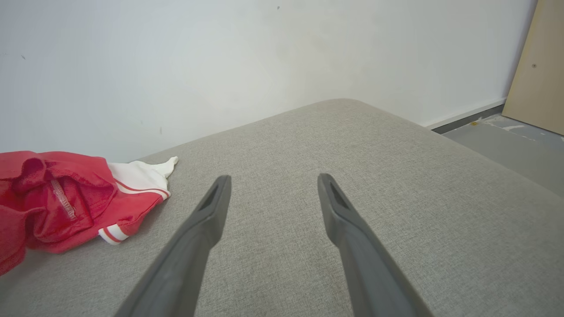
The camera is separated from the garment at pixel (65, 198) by 22.9 cm.
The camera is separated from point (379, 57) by 62.5 cm.
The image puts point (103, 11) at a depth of 42.5 cm.
